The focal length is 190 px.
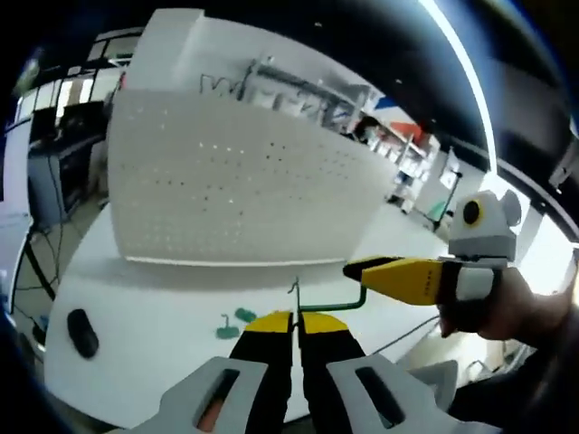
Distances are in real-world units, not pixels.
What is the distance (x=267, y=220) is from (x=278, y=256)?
12.5cm

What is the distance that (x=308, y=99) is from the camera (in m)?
2.577

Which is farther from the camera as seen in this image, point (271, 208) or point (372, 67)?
point (372, 67)

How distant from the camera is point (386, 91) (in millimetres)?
2709

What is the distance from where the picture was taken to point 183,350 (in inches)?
9.21

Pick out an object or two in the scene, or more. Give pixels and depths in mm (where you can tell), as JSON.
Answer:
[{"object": "thin metal prong", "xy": [298, 294]}, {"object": "white perforated mounting plate", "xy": [235, 181], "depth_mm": 356}, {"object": "table", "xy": [163, 298], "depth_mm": 304}, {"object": "green hook assembly", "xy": [336, 306]}]

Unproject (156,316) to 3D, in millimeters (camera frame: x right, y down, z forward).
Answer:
(-258, 180, 264)

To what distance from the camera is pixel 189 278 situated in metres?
0.379

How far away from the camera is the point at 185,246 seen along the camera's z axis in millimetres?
385

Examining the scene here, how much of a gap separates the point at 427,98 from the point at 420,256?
10.592 ft

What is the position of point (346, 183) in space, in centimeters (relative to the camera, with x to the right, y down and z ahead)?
(13.6, -9.5, 46.8)

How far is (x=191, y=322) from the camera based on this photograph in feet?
0.953

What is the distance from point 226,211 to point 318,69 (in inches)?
122.48

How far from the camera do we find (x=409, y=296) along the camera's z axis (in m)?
0.090

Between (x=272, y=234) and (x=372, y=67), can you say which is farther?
(x=372, y=67)

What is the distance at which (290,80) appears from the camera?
2.037m

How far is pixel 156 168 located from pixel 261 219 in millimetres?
250

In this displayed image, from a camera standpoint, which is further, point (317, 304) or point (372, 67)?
point (372, 67)
